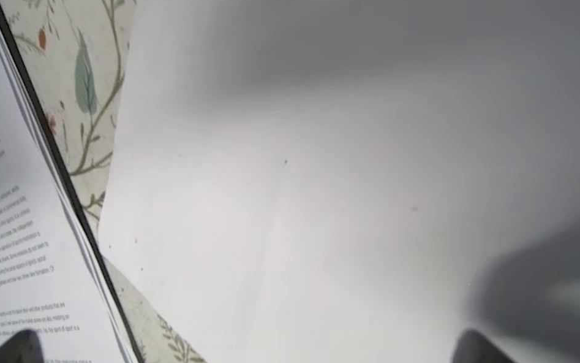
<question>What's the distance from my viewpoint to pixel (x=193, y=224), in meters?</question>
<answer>About 0.155 m</answer>
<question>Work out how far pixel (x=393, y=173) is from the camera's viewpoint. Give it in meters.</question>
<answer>About 0.110 m</answer>
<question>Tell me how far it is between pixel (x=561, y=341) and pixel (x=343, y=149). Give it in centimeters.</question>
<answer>About 6.3 cm</answer>
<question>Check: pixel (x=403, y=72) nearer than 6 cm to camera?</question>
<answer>No</answer>
